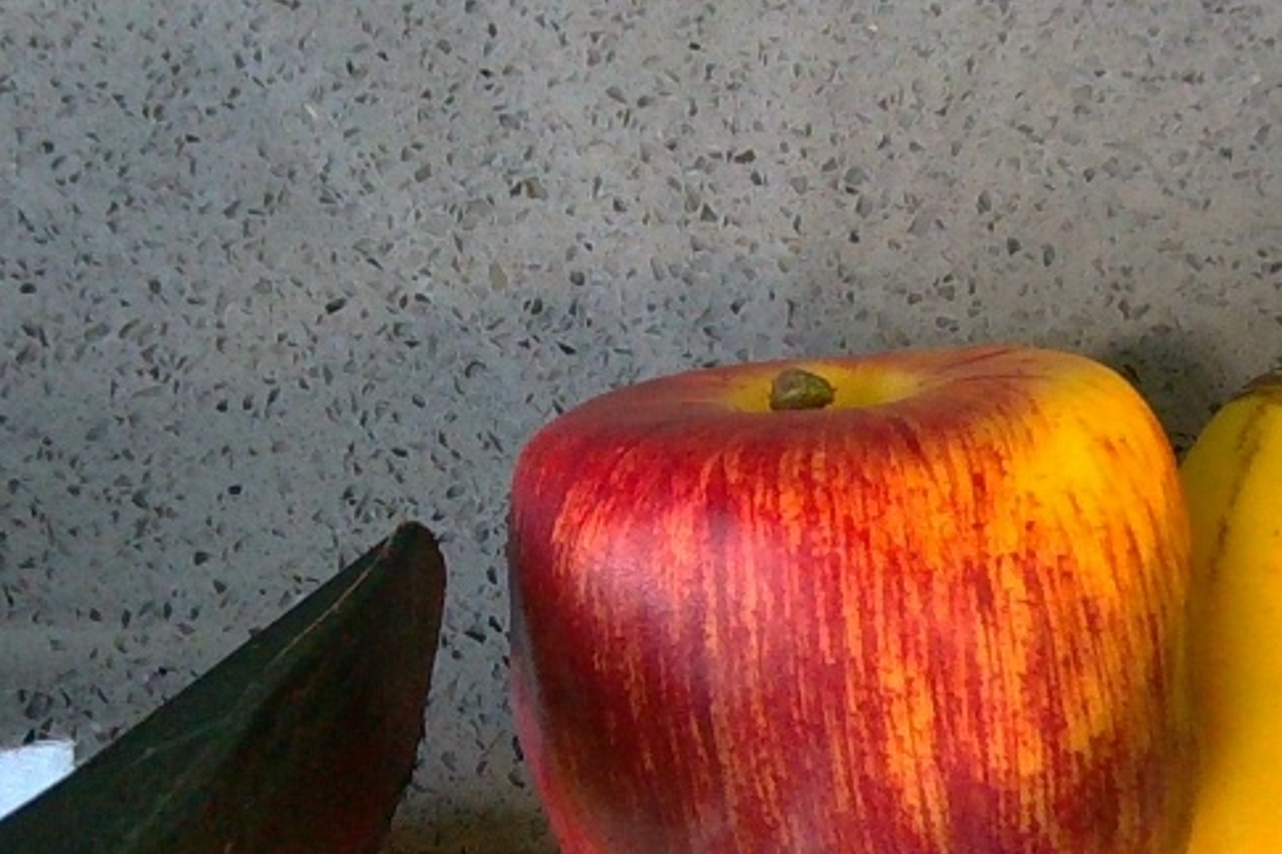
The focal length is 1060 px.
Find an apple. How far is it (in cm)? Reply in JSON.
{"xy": [847, 635], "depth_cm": 8.0}
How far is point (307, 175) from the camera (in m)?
0.170
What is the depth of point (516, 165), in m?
0.171
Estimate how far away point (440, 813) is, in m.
0.141
